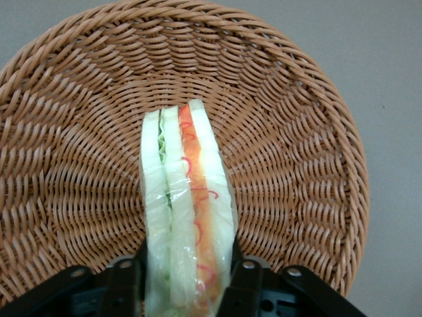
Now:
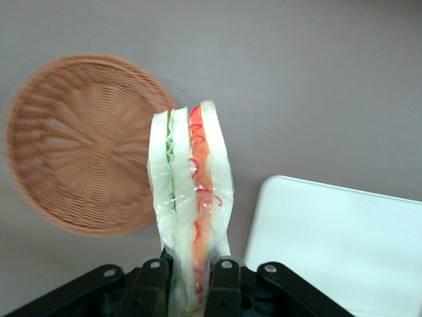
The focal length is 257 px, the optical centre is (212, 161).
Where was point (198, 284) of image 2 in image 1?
moved
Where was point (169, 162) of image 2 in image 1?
moved
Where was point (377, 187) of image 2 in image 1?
out of view
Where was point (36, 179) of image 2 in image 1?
[16, 253]
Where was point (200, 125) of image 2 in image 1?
moved
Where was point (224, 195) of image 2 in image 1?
moved
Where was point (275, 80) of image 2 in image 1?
out of view
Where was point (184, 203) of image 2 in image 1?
moved
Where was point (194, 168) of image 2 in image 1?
moved
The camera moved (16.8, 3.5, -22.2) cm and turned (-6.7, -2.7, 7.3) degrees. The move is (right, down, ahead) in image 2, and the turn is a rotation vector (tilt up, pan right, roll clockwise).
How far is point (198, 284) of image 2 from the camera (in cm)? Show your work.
In image 1: it moved, so can't triangulate
Depth by eye ~ 12.1 cm
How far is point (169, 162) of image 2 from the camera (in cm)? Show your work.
In image 1: it moved, so can't triangulate
Depth by eye ~ 14.9 cm
